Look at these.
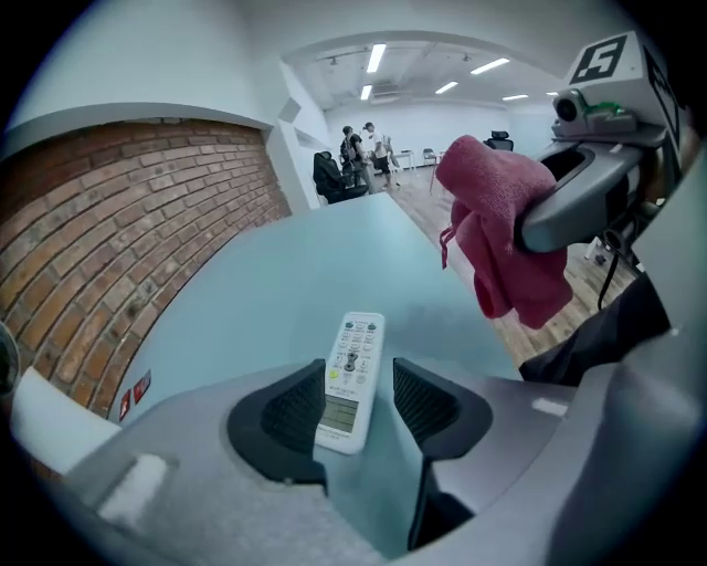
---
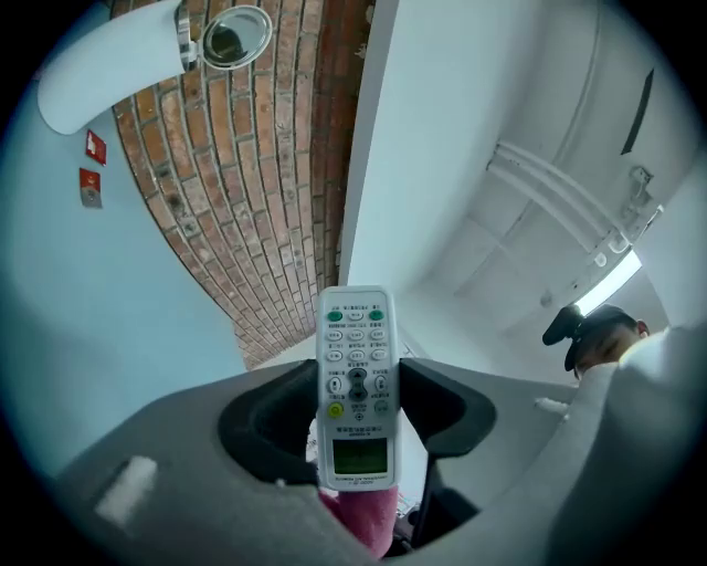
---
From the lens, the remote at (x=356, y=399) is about 3.1in away.
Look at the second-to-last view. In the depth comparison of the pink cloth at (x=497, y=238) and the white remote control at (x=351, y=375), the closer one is the pink cloth.
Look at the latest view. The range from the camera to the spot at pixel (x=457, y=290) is 90.2in.
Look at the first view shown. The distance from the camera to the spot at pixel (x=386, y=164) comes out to 145.1in.
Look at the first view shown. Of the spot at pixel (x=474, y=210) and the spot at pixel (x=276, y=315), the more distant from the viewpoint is the spot at pixel (x=276, y=315).
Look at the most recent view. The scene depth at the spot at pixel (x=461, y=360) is 67.6in.
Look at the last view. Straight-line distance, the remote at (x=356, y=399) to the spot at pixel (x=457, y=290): 106.0in.
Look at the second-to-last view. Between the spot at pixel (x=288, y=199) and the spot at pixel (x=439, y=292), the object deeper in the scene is the spot at pixel (x=288, y=199).
